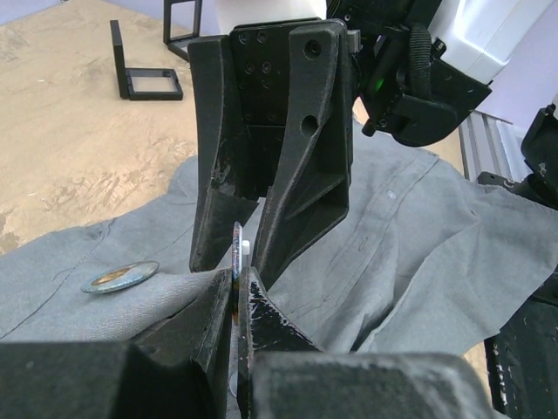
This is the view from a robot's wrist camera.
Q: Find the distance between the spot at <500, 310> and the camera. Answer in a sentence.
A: Seen from the camera, the spot at <500, 310> lies at a depth of 35.9 cm.
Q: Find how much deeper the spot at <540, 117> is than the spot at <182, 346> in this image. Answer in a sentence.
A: The spot at <540, 117> sits deeper in the scene than the spot at <182, 346>, by 29.9 cm.
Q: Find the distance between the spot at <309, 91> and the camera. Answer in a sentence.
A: The spot at <309, 91> sits 16.9 cm from the camera.
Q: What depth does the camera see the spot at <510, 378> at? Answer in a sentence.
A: Measured from the camera, the spot at <510, 378> is 31.6 cm away.
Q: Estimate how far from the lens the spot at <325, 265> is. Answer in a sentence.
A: The spot at <325, 265> sits 35.1 cm from the camera.
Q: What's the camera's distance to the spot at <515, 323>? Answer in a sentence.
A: The camera is separated from the spot at <515, 323> by 35.7 cm.
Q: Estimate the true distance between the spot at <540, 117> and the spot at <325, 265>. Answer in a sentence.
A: Going straight from the spot at <540, 117> to the spot at <325, 265> covers 25.2 cm.
